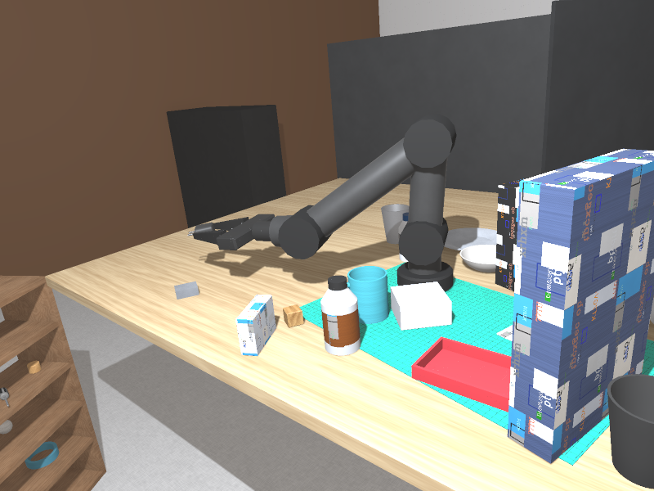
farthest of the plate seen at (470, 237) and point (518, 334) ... The plate seen at (470, 237)
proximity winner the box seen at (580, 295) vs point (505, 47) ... The box seen at (580, 295)
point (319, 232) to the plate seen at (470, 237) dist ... 47 centimetres
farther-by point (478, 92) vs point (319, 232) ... 62 centimetres
